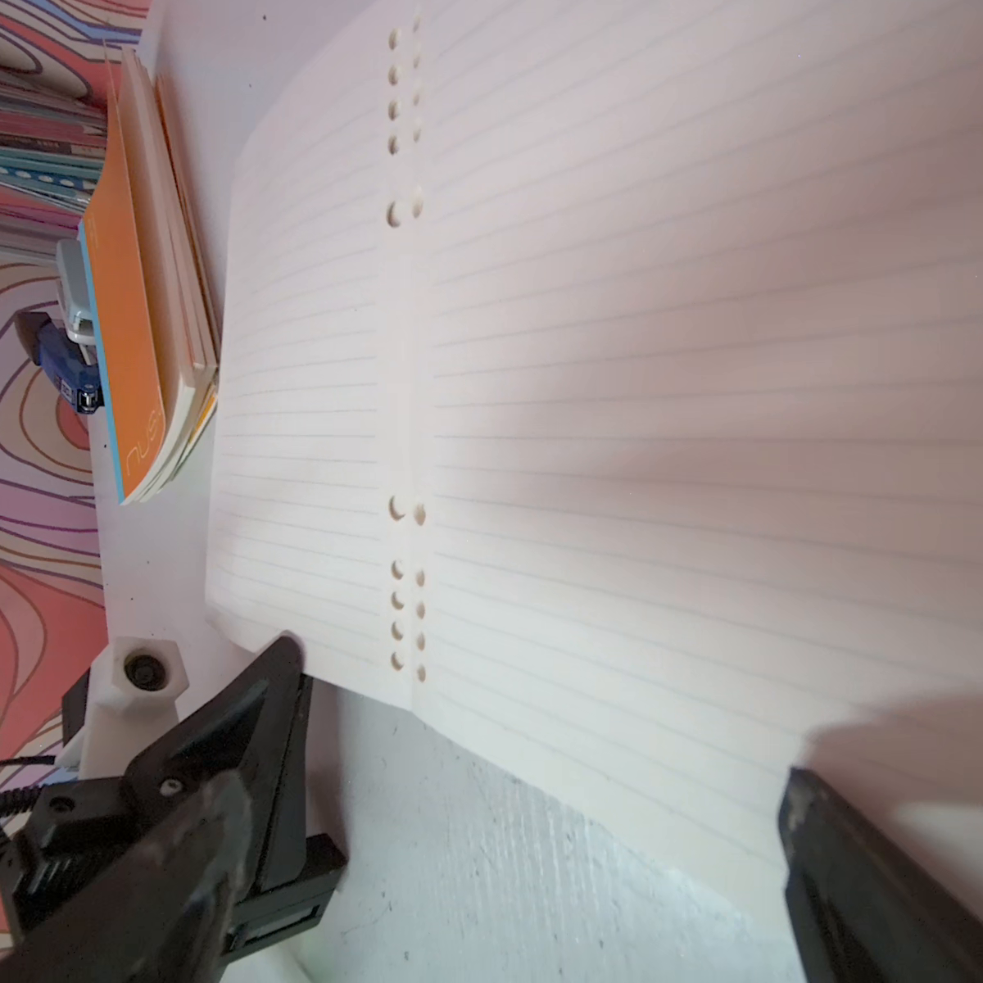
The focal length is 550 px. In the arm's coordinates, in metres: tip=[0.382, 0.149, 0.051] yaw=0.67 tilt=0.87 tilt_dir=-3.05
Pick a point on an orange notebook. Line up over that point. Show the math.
Orange notebook: at (137, 414)
Where the gripper would land: (644, 733)
Error right in the picture ≈ -0.348 m
Error up in the picture ≈ 0.087 m
Picture right, in the arm's axes = (cos(yaw), sin(yaw)) = (cos(0.67), sin(0.67)) = (0.784, 0.621)
Picture up, in the arm's axes = (-sin(yaw), cos(yaw)) = (-0.621, 0.784)
Move = error right * picture right + error up * picture up = -0.348 * (0.784, 0.621) + 0.087 * (-0.621, 0.784) = (-0.327, -0.148) m
Goal = tip + move = (0.382, 0.149) + (-0.327, -0.148) = (0.055, 0.001) m
Length of the move = sqrt((-0.327)^2 + (-0.148)^2) = 0.359 m
Lined up already (within 0.02 m)? 0.359 >= 0.02, so no
